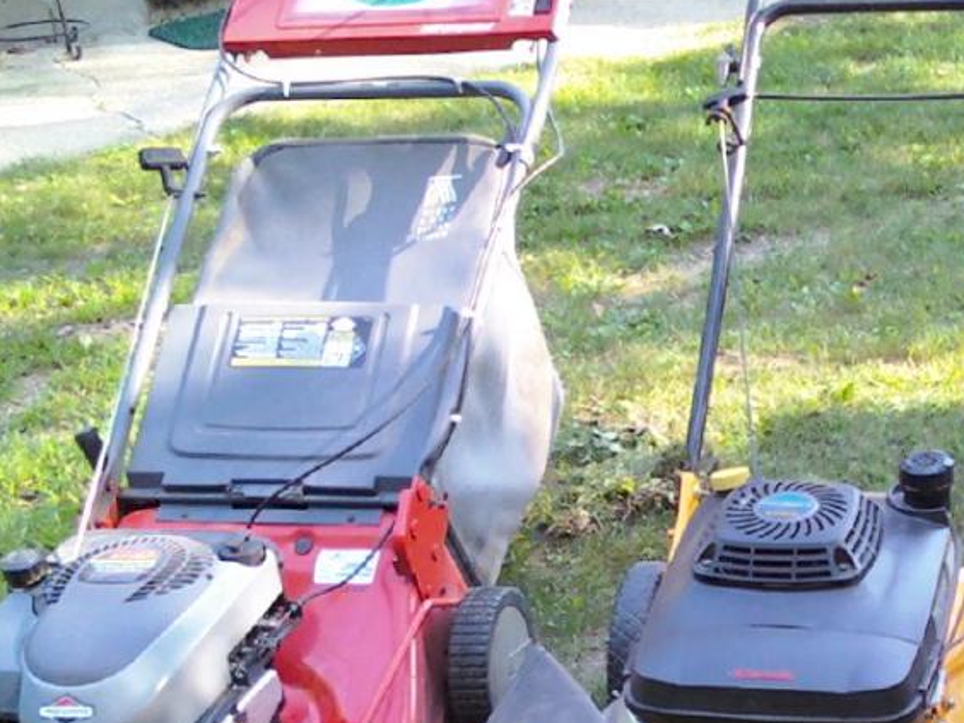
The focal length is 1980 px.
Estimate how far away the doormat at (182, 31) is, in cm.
980.5
